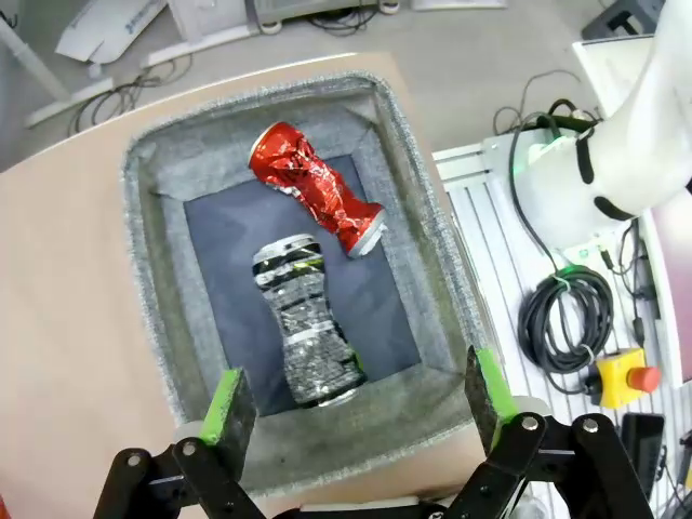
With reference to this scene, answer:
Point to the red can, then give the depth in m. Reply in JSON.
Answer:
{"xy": [315, 186], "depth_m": 0.306}

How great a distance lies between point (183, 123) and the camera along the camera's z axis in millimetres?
277

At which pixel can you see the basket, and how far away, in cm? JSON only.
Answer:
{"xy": [145, 281], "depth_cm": 25.3}

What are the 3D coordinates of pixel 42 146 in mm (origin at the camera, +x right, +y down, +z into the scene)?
(-1195, -469, 1142)

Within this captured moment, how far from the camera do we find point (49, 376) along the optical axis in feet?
0.990

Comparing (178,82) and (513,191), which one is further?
(178,82)

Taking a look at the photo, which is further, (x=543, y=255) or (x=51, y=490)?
(x=543, y=255)

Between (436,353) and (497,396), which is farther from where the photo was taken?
(436,353)

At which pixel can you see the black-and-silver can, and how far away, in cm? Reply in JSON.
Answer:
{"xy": [305, 319], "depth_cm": 29.0}

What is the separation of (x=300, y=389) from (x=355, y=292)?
0.335 feet

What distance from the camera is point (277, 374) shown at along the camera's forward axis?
322mm

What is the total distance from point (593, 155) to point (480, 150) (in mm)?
198

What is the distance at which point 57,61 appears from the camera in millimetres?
1197

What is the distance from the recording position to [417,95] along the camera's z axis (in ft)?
4.316

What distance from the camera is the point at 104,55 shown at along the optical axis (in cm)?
118.3

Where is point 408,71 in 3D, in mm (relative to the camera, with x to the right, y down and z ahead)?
(224, -726, 1328)

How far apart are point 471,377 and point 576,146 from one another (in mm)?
376

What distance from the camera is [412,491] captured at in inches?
12.54

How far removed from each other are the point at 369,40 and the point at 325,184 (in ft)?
4.300

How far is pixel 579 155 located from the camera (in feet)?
1.228
